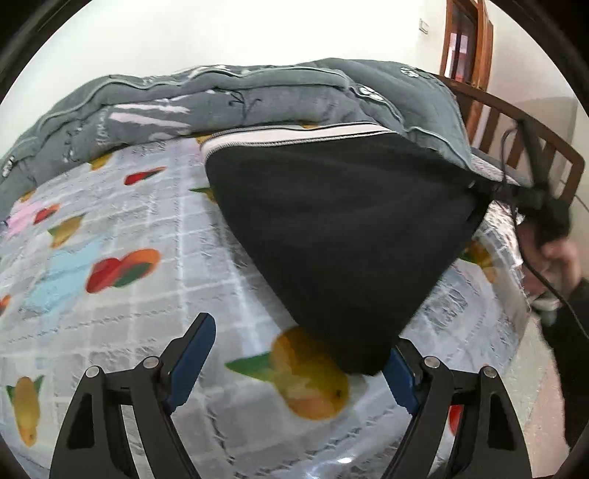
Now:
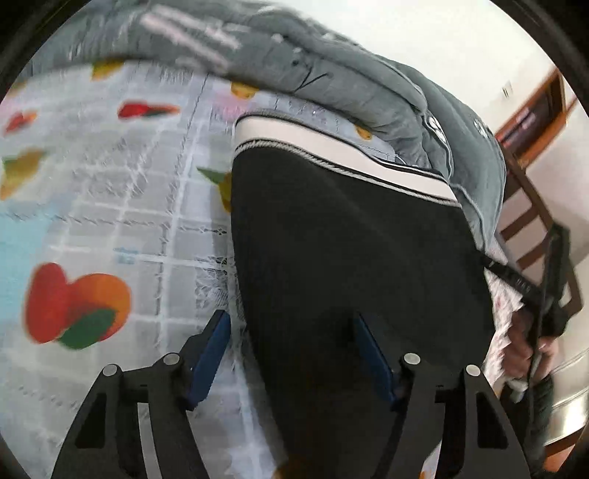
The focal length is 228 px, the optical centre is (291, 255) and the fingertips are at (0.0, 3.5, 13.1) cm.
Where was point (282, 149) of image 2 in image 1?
[228, 146]
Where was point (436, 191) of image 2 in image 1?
[365, 130]
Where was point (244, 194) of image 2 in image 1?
[220, 186]
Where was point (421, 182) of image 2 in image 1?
[349, 129]
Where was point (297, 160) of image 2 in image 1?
[243, 149]
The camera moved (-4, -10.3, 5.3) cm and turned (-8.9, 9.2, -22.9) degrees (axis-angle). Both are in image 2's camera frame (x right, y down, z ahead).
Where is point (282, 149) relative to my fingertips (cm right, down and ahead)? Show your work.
Same point in image 1: (228, 146)
Lens distortion: too large to triangulate
Depth by eye ≈ 15.0 cm
Right of the camera ≈ -0.6 cm
Down from the camera ≈ -7.6 cm
Offset = (right, down, depth) − fingertips = (-0.6, -7.6, 15.0) − (0.0, 3.5, 13.1) = (-0.6, -11.1, 1.9) cm
Between the fingers? no
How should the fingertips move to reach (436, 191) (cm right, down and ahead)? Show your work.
Same point in image 1: (365, 130)
Lens distortion: too large to triangulate
Depth by eye ≈ 23.1 cm
Right of the camera ≈ 18.0 cm
Down from the camera ≈ -7.8 cm
Offset = (right, down, depth) − fingertips = (18.0, -7.8, 23.1) − (0.0, 3.5, 13.1) = (18.0, -11.3, 10.0) cm
Between the fingers? no
